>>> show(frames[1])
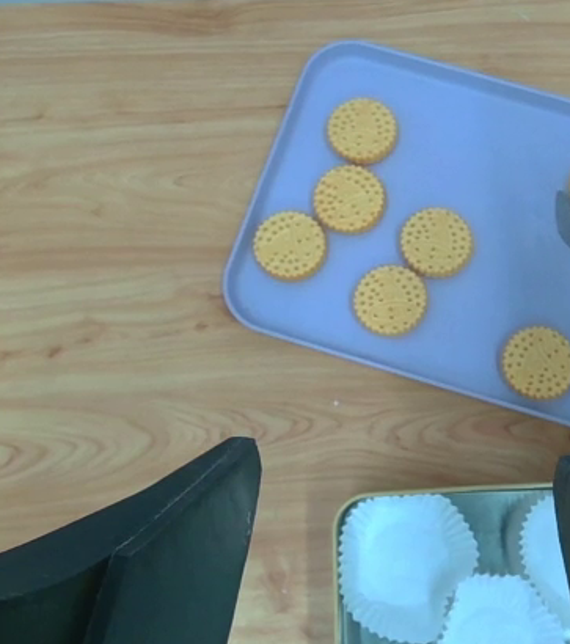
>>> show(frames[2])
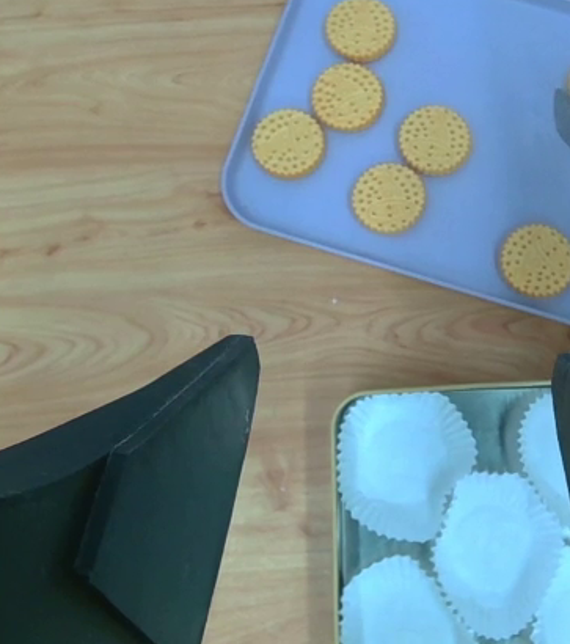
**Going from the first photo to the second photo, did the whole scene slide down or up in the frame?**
Up.

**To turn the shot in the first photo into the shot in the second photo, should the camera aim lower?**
Yes.

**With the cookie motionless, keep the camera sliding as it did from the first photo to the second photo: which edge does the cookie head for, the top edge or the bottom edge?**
The top edge.

